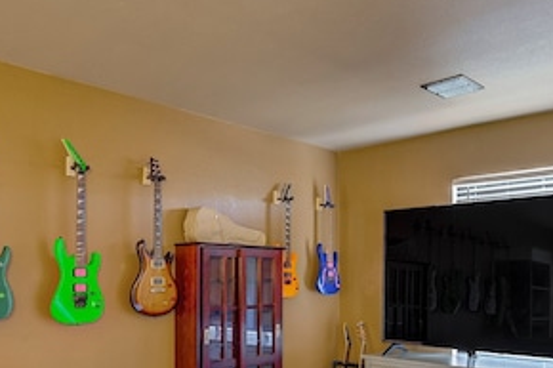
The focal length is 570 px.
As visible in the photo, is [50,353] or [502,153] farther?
[502,153]

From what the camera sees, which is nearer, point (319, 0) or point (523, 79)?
point (319, 0)

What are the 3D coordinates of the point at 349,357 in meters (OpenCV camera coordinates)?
(0.61, 1.47, 4.70)

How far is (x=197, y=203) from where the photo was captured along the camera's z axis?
151 inches

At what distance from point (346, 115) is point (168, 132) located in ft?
3.88

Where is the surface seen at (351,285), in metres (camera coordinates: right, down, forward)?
(0.63, 0.87, 4.85)

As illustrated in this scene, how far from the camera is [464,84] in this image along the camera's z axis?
3397mm

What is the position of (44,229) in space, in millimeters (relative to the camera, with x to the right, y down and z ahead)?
(-1245, 246, 2962)

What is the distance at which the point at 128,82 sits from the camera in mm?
3269

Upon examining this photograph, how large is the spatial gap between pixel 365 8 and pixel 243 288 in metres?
1.96

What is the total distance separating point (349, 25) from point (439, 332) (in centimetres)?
230

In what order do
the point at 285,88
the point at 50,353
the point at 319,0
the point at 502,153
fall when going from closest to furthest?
the point at 319,0, the point at 50,353, the point at 285,88, the point at 502,153

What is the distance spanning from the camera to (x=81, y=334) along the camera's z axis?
3.04m

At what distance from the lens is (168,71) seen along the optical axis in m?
3.11

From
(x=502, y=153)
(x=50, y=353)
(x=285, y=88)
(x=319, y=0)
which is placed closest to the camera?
(x=319, y=0)

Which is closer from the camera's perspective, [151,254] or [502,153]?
[151,254]

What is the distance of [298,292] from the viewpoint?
14.6 ft

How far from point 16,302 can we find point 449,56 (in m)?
2.49

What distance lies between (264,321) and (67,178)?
64.3 inches

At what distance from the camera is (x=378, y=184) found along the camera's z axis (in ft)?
15.7

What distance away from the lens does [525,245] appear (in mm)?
3645

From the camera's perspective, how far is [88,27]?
8.43 ft

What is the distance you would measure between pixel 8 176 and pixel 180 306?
1297mm
